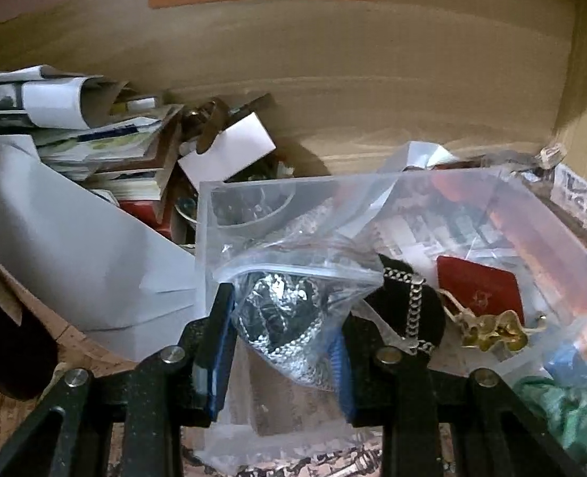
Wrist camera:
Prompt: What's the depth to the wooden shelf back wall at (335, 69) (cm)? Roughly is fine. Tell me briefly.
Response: 28 centimetres, roughly.

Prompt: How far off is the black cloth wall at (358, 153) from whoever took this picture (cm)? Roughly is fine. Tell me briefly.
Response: I don't see the black cloth wall anywhere in the frame.

